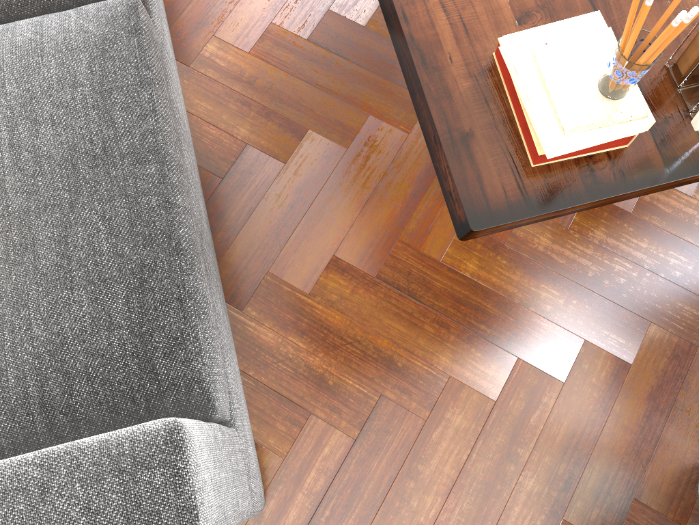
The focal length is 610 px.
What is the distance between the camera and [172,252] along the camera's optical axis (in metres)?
1.33

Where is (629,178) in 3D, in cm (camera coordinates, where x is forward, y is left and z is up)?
(95, -44, 15)

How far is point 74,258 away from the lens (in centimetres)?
130

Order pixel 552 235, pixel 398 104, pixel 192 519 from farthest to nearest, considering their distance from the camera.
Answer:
pixel 398 104 > pixel 552 235 > pixel 192 519

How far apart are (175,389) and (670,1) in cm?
117

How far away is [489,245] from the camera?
1710 millimetres

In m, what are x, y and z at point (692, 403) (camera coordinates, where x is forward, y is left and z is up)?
(1.58, -0.89, -0.33)

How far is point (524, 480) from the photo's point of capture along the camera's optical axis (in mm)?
1527

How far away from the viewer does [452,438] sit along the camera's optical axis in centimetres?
156

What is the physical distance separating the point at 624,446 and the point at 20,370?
143 centimetres

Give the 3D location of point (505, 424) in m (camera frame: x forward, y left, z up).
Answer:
(1.57, -0.40, -0.38)

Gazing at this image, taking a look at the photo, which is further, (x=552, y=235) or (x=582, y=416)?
(x=552, y=235)

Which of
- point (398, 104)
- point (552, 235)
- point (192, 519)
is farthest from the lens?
point (398, 104)

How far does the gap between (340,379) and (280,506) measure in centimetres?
35

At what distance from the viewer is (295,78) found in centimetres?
188

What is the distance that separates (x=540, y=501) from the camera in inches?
59.6

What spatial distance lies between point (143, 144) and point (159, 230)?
22 cm

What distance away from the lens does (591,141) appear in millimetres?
903

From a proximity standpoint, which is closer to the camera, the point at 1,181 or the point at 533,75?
the point at 533,75

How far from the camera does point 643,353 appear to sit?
1617 mm

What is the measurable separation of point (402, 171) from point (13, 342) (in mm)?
1095

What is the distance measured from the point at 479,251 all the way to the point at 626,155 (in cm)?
76

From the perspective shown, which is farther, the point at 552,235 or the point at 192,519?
the point at 552,235
